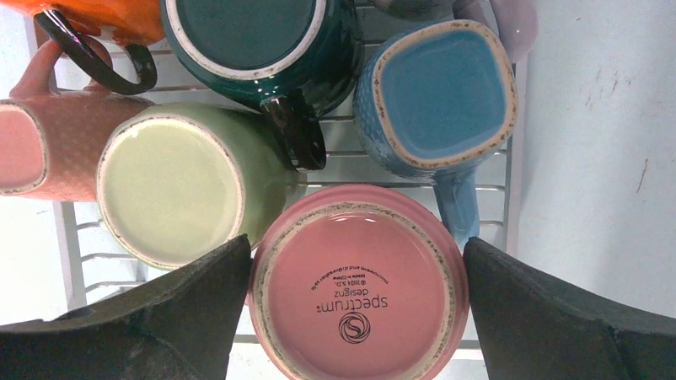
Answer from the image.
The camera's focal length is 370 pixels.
- If you scatter-plot the objects' pixel coordinates on matplotlib's default y-up axes without inverting them, which of the upturned pink cup at (357, 295) or the blue cup at (438, 93) is plotted higher? Format: JSON
- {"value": "the upturned pink cup"}
- Suppose the image is rotated 180 degrees. Which of the upturned pink cup at (357, 295) or the blue cup at (438, 93) would end up nearer the top edge? Format: JSON
- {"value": "the upturned pink cup"}
